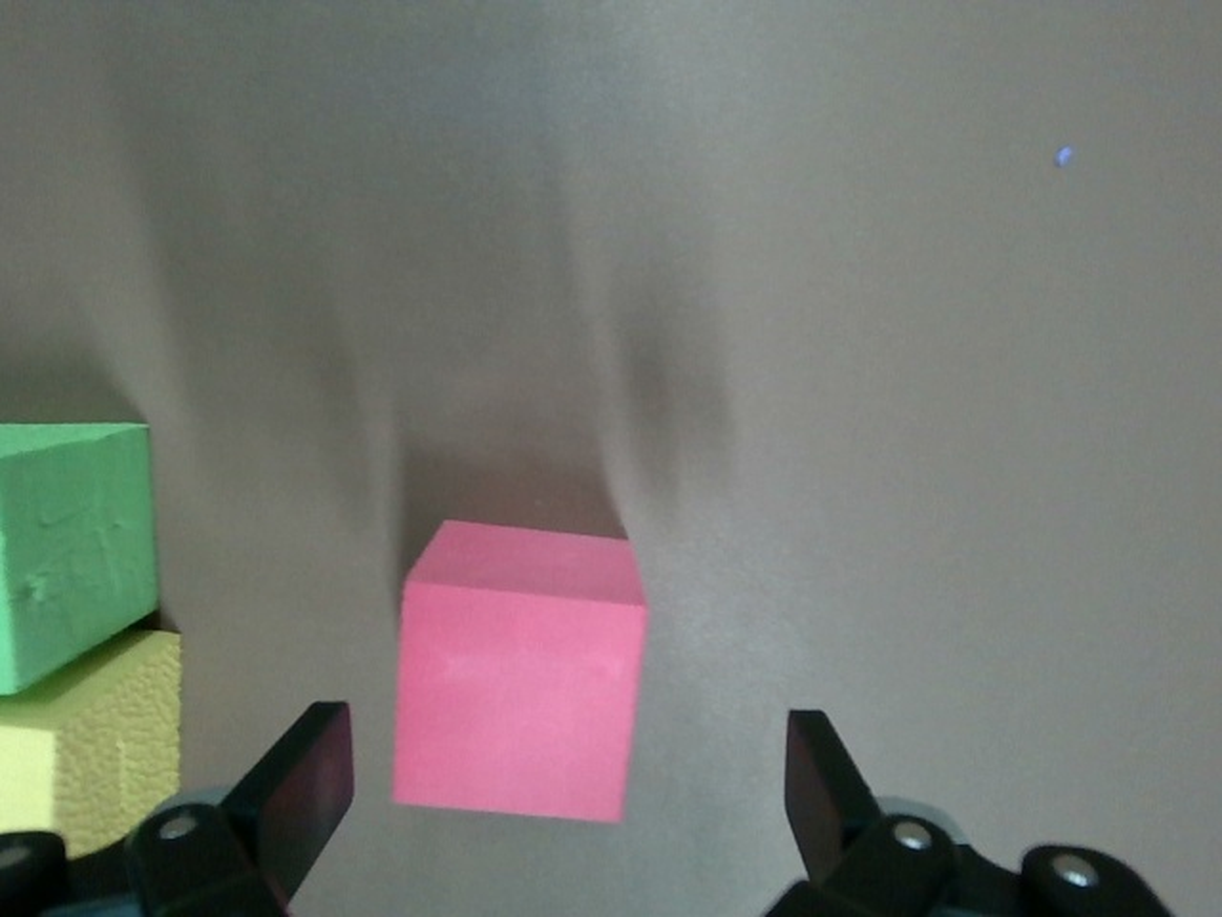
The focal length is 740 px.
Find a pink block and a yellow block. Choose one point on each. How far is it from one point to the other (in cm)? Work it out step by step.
Pink block: pixel (520, 669), depth ≈ 18.1 cm
Yellow block: pixel (86, 734), depth ≈ 19.2 cm
Difference in the image plane ≈ 11.7 cm
Depth difference = 19.2 - 18.1 = 1.1 cm
Straight-line distance = √(difference in the image plane² + depth difference²) = √(11.7² + 1.1²) = 11.8 cm
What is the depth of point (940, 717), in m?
0.253
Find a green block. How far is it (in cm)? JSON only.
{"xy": [67, 543], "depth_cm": 19.2}
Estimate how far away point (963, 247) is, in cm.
22.5
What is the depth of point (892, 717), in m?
0.252
